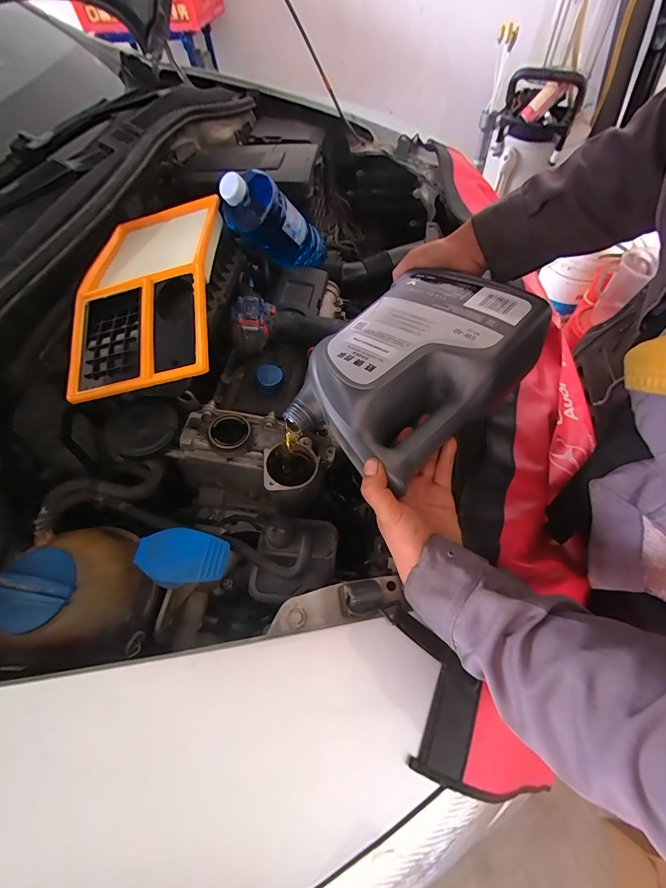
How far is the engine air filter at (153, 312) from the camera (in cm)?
50.9
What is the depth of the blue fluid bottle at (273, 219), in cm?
64.4
